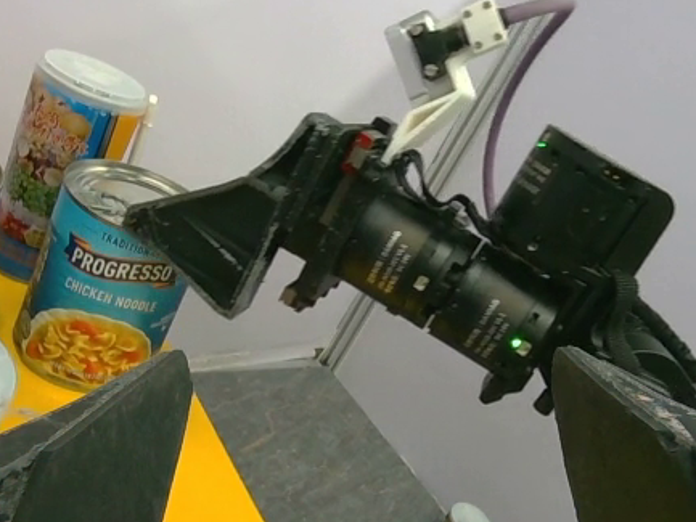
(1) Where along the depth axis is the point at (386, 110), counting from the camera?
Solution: 93.7 cm.
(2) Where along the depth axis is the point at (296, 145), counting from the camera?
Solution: 26.8 cm.
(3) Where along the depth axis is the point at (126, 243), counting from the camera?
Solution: 32.8 cm.
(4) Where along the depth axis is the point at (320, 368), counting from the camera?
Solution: 117.9 cm.
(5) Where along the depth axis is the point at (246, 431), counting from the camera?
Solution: 93.4 cm.
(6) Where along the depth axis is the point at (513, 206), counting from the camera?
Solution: 28.5 cm.
